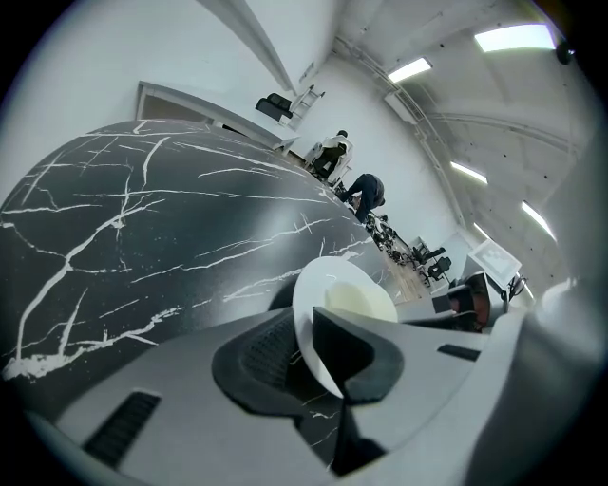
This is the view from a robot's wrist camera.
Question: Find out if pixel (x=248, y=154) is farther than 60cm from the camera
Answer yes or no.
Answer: no

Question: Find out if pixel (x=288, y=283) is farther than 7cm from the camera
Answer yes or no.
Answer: yes

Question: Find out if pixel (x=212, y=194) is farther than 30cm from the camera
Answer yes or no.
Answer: no

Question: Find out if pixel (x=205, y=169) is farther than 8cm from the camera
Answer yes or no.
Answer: yes

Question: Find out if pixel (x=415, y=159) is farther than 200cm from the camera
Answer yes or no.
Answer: yes

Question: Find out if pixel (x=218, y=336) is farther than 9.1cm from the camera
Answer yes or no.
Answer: no

